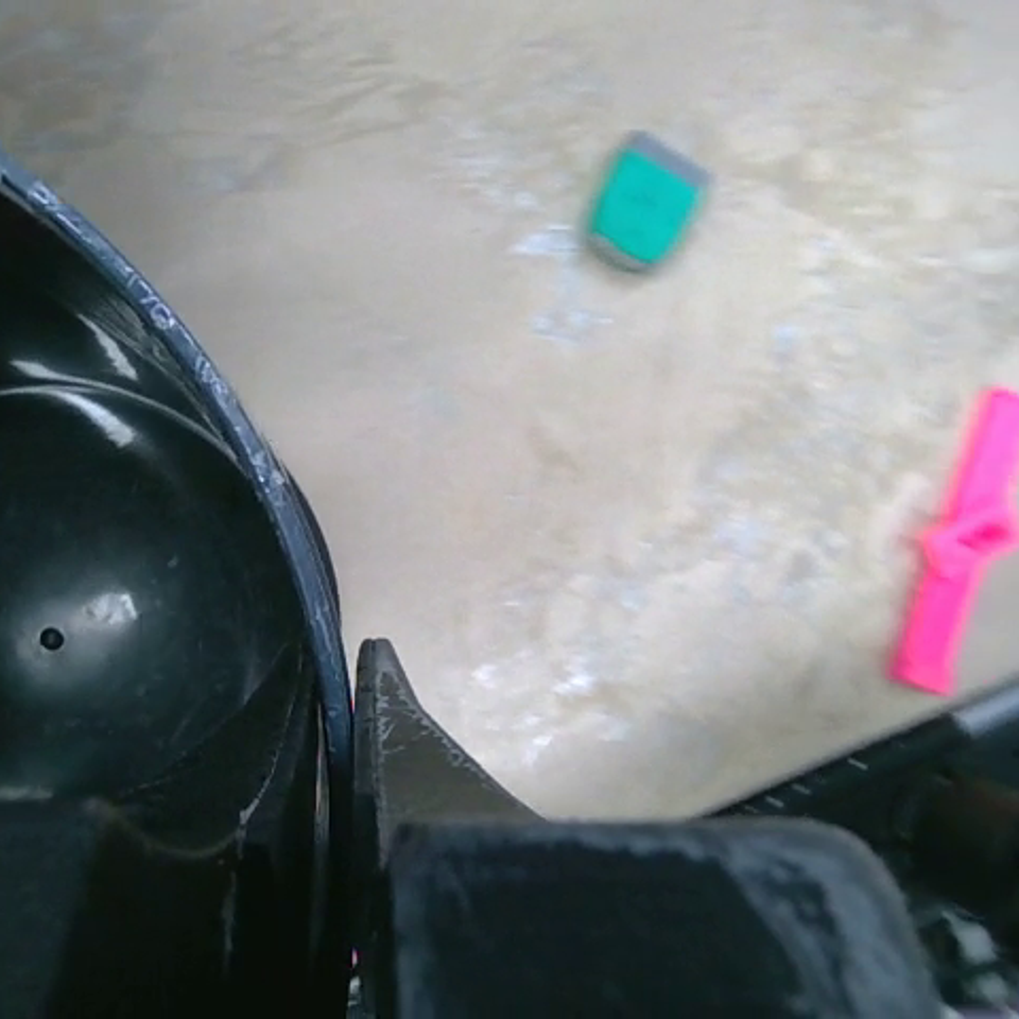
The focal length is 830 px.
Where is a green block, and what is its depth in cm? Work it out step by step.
Position in the image: (646, 206)
Edge pixels: (615, 263), (671, 151)
Apparent size = sqrt((671 - 615)^2 + (263 - 151)^2) = 125 px
Real size: about 5.5 cm
Distance = focal length * real size / apparent size = 830 * 5.5 / 125 = 36.5 cm
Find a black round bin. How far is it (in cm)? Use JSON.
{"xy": [13, 563], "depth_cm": 19.2}
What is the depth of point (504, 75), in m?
0.383
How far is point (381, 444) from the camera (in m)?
0.376
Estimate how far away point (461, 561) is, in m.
0.382
